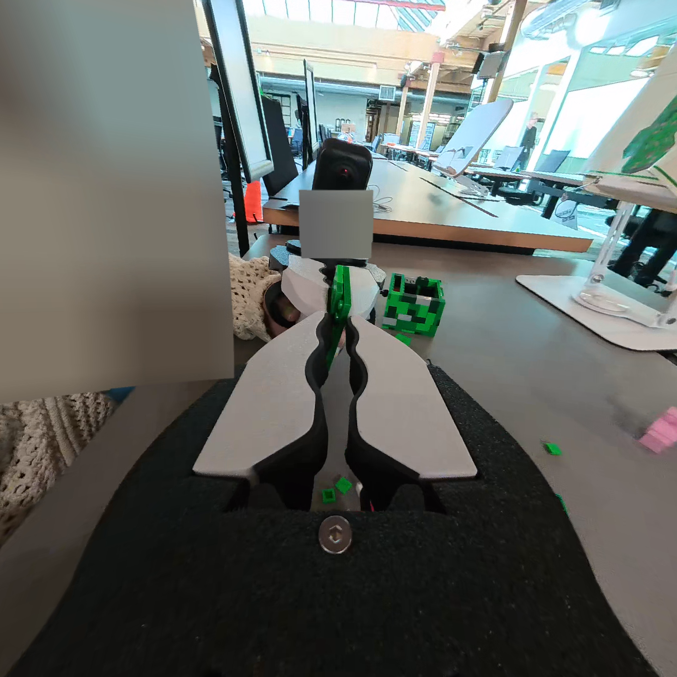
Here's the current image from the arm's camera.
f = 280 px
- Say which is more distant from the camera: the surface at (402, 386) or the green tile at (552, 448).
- the green tile at (552, 448)
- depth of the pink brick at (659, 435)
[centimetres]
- 23.1 centimetres
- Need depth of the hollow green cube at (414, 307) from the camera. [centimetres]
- 33.1 centimetres
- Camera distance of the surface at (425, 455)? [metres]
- 0.067 metres
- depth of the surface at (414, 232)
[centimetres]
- 63.3 centimetres
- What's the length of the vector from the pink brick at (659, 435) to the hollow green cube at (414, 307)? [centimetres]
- 23.1 centimetres
